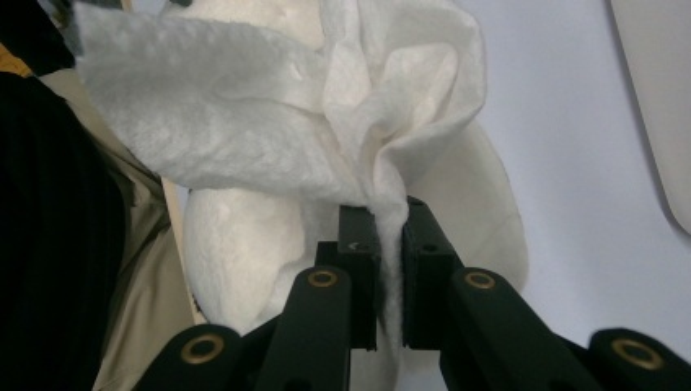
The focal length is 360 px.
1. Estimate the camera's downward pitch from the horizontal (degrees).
75°.
